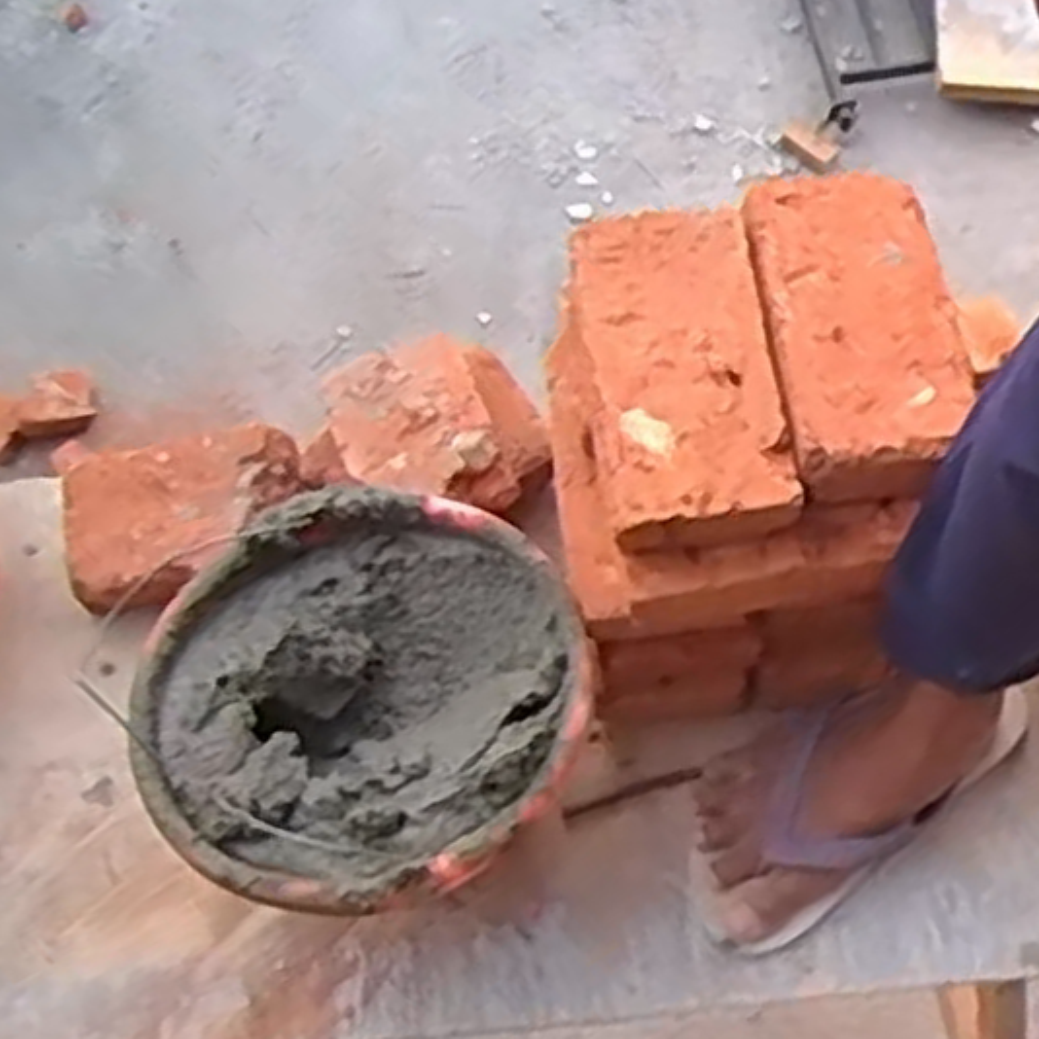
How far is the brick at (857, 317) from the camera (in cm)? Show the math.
Edges: (829, 175), (903, 498)
Actual size: about 18.4 cm
Size in the image = sqrt((903 - 829)^2 + (498 - 175)^2) = 331 px
Focal length: about 1380 px
Distance = focal length * actual size / size in the image = 1380 * 18.4 / 331 = 76.7 cm
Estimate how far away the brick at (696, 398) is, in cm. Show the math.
Edges: (637, 212), (710, 544)
Actual size: about 18.9 cm
Size in the image = sqrt((710 - 637)^2 + (544 - 212)^2) = 340 px
Distance = focal length * actual size / size in the image = 1380 * 18.9 / 340 = 76.7 cm
